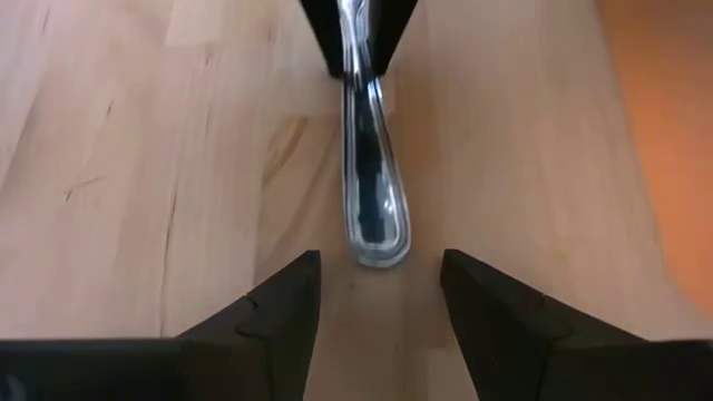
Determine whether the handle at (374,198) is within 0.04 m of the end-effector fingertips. Yes
